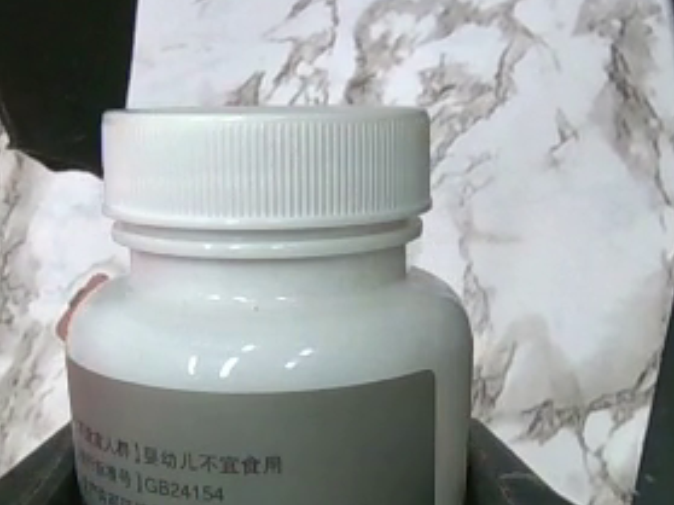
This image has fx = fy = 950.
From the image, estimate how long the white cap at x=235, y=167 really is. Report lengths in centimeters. 4
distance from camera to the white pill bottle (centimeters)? 10
